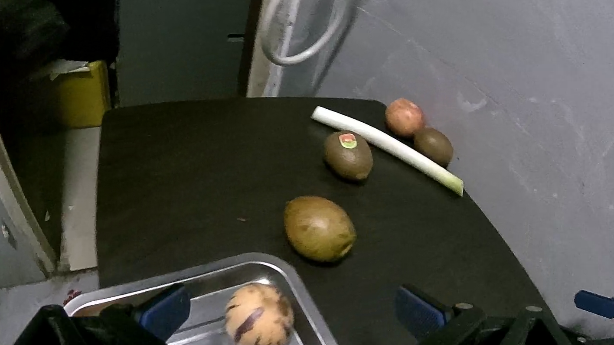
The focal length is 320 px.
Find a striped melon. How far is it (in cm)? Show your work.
Location: (259, 317)
Edge pixels: (225, 312), (292, 325)
Size in pixels = sqrt((292 - 225)^2 + (325 - 312)^2) = 68 px
Actual size ≈ 4.7 cm
Distance = focal length * actual size / size in pixels = 320 * 4.7 / 68 = 22.1 cm
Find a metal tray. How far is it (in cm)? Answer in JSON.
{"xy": [204, 341], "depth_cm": 22.7}
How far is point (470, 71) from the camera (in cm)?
39.6
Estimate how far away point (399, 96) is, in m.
0.54
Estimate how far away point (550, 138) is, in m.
0.31
